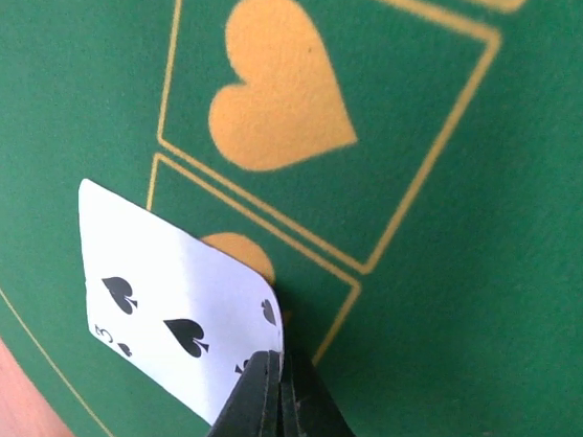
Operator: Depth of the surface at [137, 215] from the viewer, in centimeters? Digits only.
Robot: 10.3
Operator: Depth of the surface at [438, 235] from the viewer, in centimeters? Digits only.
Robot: 6.7
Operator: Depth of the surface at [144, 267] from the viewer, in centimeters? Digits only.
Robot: 10.9
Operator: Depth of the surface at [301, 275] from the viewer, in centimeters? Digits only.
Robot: 8.3
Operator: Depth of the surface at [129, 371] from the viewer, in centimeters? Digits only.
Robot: 13.6
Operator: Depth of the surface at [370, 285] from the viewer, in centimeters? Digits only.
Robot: 7.6
